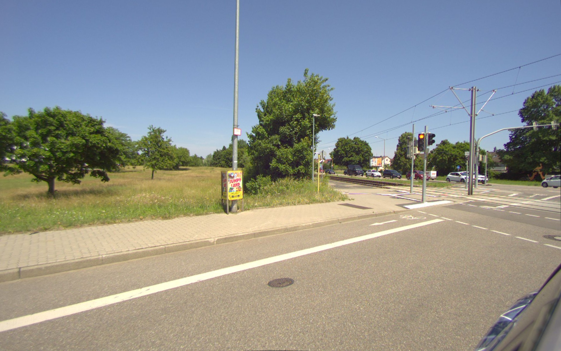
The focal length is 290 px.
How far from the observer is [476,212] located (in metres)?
10.7

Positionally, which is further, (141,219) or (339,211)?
(339,211)

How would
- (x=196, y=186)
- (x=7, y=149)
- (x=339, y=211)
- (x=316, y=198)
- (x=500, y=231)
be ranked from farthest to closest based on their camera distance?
(x=196, y=186) > (x=7, y=149) > (x=316, y=198) > (x=339, y=211) > (x=500, y=231)

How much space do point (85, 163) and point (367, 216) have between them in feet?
82.8

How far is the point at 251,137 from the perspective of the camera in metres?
29.0

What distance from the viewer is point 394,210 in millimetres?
10535

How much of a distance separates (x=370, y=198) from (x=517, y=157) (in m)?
75.2

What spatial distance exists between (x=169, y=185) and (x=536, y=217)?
3055 centimetres

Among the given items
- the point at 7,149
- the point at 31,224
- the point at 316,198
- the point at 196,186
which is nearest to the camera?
the point at 31,224

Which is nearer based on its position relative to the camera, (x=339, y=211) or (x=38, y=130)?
(x=339, y=211)

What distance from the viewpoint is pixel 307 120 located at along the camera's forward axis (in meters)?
23.0

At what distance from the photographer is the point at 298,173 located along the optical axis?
22.8m

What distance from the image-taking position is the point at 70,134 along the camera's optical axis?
66.1ft

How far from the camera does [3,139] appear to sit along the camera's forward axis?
62.9 ft

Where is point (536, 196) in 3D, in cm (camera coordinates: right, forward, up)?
(1657, 1852, -153)

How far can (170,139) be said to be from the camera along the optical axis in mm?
45670

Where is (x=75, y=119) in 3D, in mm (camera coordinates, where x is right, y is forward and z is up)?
(-14415, 20780, 3651)

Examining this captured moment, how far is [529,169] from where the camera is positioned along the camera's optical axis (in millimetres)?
64608

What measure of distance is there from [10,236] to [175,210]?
3.48 m

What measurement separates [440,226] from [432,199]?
7.63 meters

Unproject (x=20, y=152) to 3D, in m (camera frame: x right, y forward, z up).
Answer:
(-16.57, 18.76, 1.20)

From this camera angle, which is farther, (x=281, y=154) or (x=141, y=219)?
(x=281, y=154)

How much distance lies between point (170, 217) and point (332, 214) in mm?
4740
